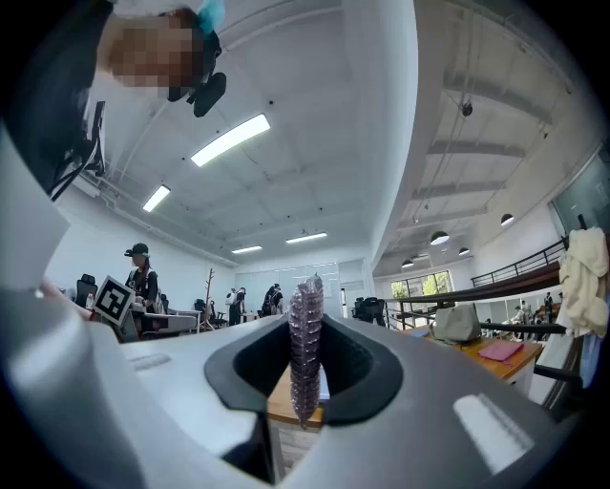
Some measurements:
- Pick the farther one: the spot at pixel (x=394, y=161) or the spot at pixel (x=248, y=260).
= spot at pixel (x=248, y=260)
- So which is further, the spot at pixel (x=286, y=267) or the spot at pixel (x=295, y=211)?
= spot at pixel (x=286, y=267)
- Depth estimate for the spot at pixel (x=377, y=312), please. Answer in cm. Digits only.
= 242
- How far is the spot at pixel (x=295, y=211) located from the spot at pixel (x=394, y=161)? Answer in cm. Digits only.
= 293
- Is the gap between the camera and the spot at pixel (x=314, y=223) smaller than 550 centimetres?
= Yes
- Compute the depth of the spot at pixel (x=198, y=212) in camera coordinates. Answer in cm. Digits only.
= 362
